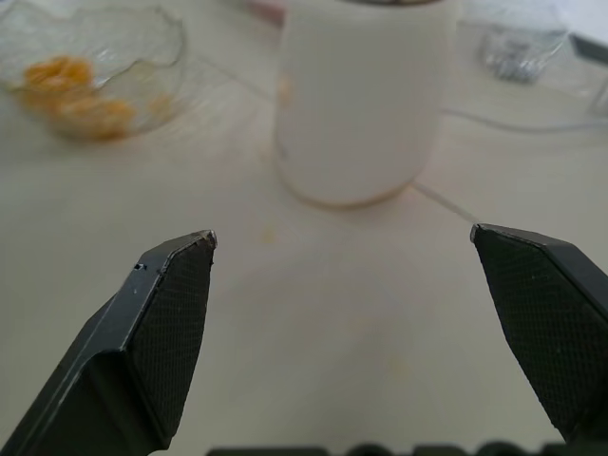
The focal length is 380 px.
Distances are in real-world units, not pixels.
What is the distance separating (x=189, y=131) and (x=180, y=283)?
0.314m

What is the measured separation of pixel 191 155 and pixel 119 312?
0.951 feet

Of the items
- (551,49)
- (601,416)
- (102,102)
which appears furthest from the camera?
(551,49)

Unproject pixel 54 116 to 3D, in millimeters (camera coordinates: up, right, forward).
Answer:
(95, -202, 308)

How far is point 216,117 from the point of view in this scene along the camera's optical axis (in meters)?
0.378

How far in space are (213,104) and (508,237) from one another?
0.359m

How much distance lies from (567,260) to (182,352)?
0.080 meters

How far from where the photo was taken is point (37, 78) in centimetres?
33.6

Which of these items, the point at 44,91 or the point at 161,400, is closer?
the point at 161,400

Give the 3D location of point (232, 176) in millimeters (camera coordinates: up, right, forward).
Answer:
(45, -55, 320)

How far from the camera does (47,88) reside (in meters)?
0.334

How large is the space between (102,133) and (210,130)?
0.096m

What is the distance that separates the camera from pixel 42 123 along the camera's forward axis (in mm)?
317

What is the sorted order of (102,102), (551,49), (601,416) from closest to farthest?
1. (601,416)
2. (102,102)
3. (551,49)

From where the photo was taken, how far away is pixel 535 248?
0.076 m

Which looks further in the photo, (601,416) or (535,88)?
(535,88)

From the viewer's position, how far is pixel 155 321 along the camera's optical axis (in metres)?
0.066

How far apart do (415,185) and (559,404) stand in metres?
0.273

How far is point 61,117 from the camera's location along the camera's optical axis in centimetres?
30.8

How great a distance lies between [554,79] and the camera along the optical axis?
1.589 ft

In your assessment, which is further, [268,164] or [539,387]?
[268,164]

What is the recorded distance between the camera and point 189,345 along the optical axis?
0.085 m

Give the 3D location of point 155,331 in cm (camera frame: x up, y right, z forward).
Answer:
(-1.8, -2.5, 6.7)
